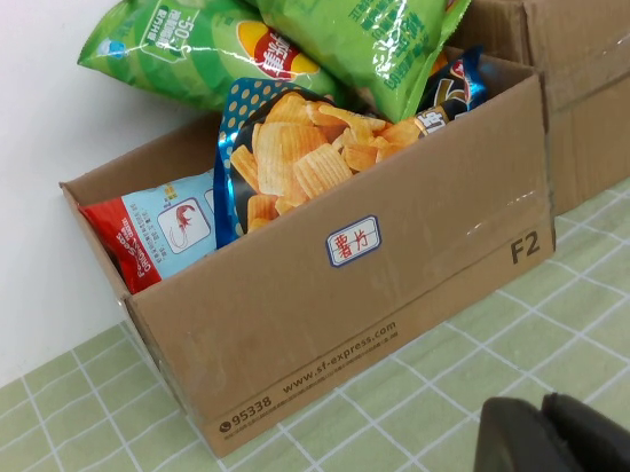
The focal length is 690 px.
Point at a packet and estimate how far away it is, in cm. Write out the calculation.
Pixel: (180, 45)
Edges: (107, 13), (344, 92)
Apparent size = sqrt((344 - 107)^2 + (92 - 13)^2) = 250 px
Actual size ≈ 17.4 cm
Distance from the camera = focal length * actual size / apparent size = 690 * 17.4 / 250 = 48.0 cm
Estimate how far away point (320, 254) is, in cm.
43.8
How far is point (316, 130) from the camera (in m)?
0.44
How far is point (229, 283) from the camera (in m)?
0.42
